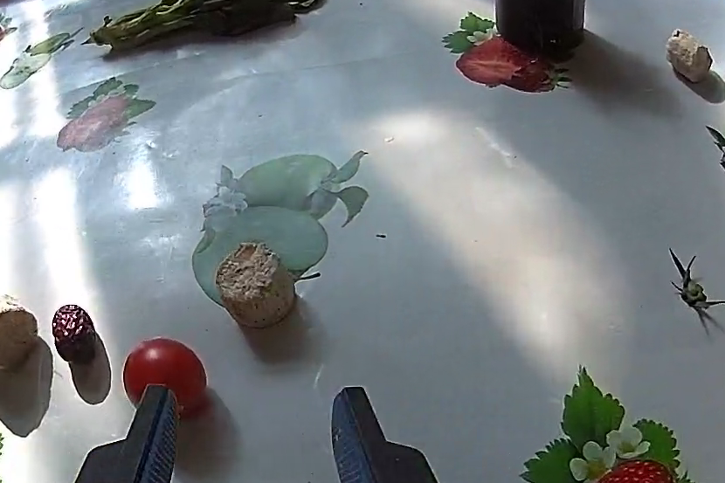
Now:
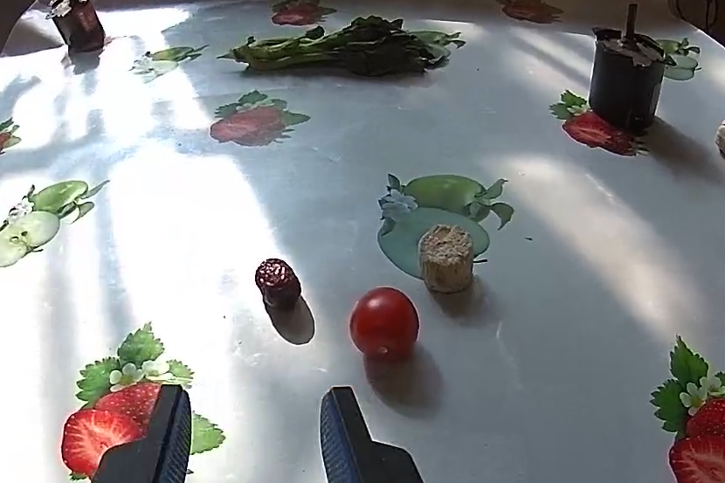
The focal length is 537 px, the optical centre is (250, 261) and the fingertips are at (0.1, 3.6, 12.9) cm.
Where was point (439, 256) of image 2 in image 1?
[235, 288]
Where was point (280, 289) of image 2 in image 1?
[71, 343]
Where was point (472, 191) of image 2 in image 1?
[320, 174]
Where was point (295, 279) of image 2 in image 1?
[90, 328]
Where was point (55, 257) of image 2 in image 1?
out of view
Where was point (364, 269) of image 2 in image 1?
[171, 302]
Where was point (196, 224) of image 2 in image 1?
[24, 258]
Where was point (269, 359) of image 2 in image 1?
[67, 421]
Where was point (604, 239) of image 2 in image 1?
[490, 223]
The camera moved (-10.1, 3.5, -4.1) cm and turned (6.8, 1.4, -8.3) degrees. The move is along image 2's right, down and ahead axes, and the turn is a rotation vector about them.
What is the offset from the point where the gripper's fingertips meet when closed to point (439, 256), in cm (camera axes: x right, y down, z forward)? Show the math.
Match in image 1: (235, 288)
Lens distortion: small
Corrected for the turn = (235, 288) rotated by (-6.8, -1.4, 8.3) degrees = (213, 349)
Shift in x = 213 − 439 = -226 px
Pixels from centre = 213 − 250 = -37 px
Depth = (focal length × move right − pixels from centre × move ahead) ÷ shift = (537 × (-10.1) − (-37) × (-4.1)) ÷ (-226) = (-5423.7 − 151.7) ÷ (-226) = -5575.4 ÷ (-226) = 24.7 cm
Right of the camera ≈ 9.0 cm
Down from the camera ≈ -0.3 cm
From the fingertips = (right, down, depth) − fingertips = (9.0, -0.3, 24.7) − (0.1, 3.6, 12.9) = (8.9, -3.9, 11.8) cm
Between the fingers? no
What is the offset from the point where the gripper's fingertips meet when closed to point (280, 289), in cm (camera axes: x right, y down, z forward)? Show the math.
Match in image 1: (71, 343)
Lens distortion: small
Corrected for the turn = (71, 343) rotated by (-6.8, -1.4, 8.3) degrees = (37, 382)
Shift in x = 37 − 280 = -243 px
Pixels from centre = 37 − 250 = -213 px
Depth = (focal length × move right − pixels from centre × move ahead) ÷ shift = (537 × (-10.1) − (-213) × (-4.1)) ÷ (-243) = (-5423.7 − 873.3) ÷ (-243) = -6297 ÷ (-243) = 25.9 cm
Right of the camera = (x − centre x) × depth ÷ focal length = (280 − 250) × 25.9 ÷ 537 = 1.4 cm
Down from the camera = (y − centre y) × depth ÷ focal length = (289 − 261) × 25.9 ÷ 537 = 1.4 cm
From the fingertips = (right, down, depth) − fingertips = (1.4, 1.4, 25.9) − (0.1, 3.6, 12.9) = (1.3, -2.2, 13.0) cm
Between the fingers? no
